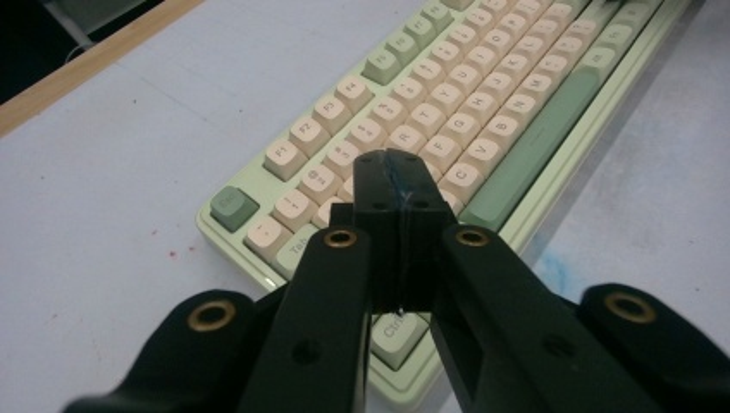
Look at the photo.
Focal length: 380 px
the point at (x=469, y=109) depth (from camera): 20.3 centimeters.
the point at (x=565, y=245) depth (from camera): 18.4 centimeters.
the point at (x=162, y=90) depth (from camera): 31.3 centimeters.
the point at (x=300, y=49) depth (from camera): 31.2 centimeters.
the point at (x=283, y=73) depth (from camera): 29.8 centimeters.
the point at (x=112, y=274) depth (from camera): 22.0 centimeters.
